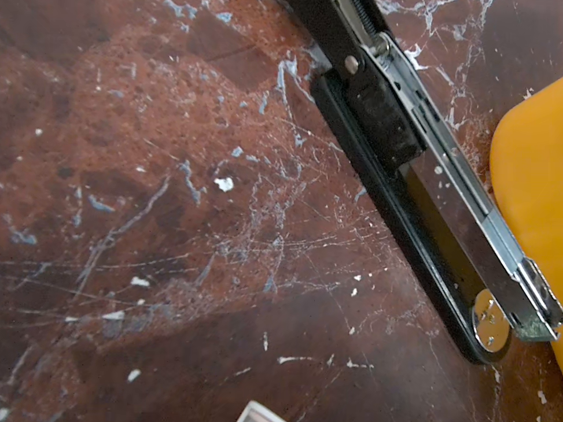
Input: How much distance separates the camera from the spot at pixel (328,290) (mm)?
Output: 152mm
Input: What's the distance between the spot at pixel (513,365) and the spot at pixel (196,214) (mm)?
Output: 179mm
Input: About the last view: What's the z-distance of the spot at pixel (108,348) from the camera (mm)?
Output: 118mm
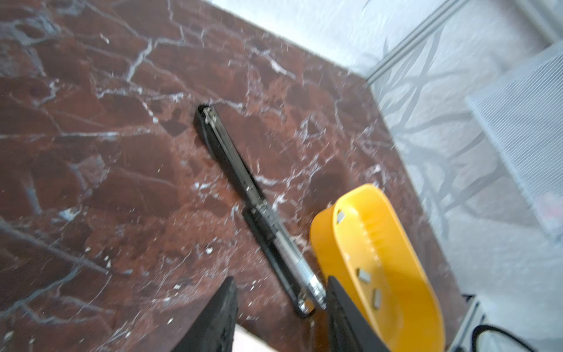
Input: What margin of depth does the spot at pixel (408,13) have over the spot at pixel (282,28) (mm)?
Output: 76mm
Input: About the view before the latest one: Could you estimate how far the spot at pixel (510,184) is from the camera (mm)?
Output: 193mm
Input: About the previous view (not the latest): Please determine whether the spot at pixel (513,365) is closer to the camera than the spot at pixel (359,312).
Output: no
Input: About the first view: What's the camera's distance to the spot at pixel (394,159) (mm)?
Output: 159mm
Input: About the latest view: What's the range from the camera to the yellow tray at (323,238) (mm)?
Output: 274mm
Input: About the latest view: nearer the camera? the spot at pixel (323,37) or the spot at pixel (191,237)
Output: the spot at pixel (191,237)
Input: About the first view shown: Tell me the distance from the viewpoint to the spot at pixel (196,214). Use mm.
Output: 137mm
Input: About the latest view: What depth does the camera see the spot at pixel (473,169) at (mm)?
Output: 556mm
